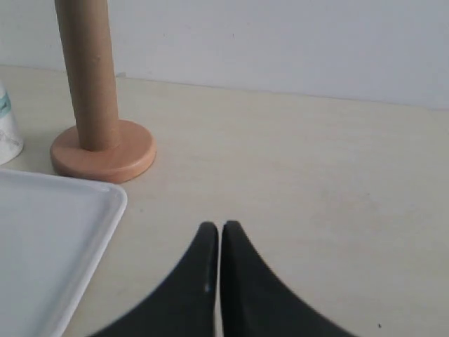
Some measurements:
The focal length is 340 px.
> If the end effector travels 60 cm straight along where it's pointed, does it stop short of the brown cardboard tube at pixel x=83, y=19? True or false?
false
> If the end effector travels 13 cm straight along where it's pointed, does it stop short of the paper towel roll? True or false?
true
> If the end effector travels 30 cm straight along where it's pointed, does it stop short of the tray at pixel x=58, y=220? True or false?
false
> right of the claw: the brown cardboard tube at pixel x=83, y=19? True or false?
false
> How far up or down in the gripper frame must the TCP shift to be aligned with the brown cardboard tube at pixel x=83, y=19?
7.6 cm up
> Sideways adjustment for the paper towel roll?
26.0 cm to the left
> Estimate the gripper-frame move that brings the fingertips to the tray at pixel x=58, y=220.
16.6 cm to the left, 11.7 cm down, 21.1 cm forward
